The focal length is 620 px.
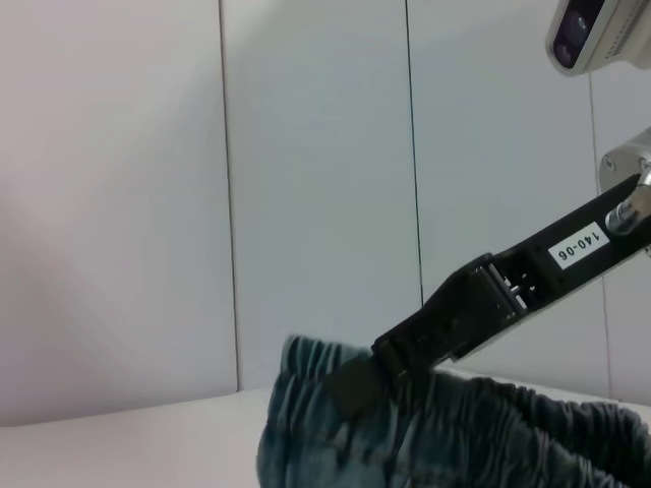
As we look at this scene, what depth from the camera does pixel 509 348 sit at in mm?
1056

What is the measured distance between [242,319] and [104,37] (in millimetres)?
512

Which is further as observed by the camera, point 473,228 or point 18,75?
point 473,228

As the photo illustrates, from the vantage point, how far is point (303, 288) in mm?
1120

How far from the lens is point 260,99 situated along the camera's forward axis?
1107mm

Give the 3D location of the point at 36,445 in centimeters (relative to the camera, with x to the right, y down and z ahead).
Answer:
(-35.6, 25.0, 78.8)

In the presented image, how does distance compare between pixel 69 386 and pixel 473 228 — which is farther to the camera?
pixel 473 228

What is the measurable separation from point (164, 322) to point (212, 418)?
20.6cm

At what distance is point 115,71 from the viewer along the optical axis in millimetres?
1004

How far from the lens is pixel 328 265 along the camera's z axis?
1.145 meters

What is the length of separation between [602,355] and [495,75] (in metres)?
0.498

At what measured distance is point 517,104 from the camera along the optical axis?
1.043 m

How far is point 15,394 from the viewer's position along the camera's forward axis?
3.012 feet

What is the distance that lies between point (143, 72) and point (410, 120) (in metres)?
0.521

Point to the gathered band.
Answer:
(315, 370)

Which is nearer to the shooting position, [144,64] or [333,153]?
[144,64]

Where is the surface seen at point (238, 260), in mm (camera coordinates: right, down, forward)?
(-140, 23, 1072)

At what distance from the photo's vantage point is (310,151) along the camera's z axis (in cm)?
114.3
